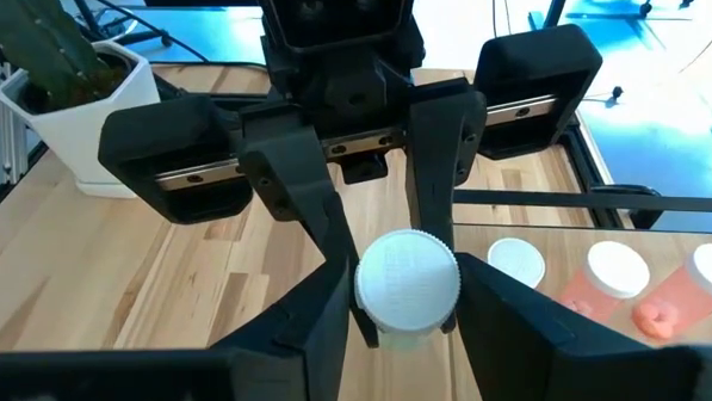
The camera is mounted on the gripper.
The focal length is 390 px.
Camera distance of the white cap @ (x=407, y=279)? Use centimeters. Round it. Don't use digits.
Ten centimetres
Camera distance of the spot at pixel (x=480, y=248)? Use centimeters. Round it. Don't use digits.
Twenty-five centimetres
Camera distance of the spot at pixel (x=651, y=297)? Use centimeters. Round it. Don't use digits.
Twenty centimetres
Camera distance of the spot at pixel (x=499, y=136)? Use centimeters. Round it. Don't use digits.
Seventeen centimetres
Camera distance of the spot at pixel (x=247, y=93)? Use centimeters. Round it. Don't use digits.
Sixty-three centimetres
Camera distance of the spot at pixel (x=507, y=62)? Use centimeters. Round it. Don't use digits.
Fifteen centimetres
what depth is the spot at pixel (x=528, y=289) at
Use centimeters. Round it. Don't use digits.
Eight centimetres
